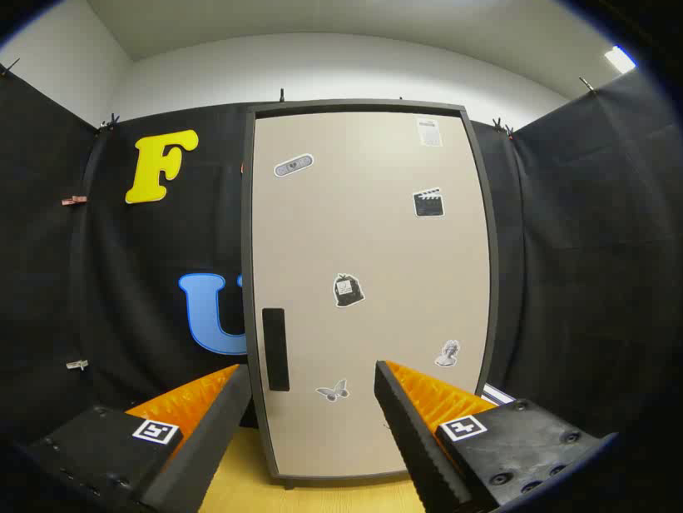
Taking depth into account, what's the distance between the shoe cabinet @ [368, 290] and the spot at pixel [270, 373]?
20.2 centimeters
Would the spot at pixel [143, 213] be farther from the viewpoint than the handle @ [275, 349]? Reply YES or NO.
YES
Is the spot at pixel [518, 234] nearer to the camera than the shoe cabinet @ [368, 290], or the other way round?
The shoe cabinet @ [368, 290]
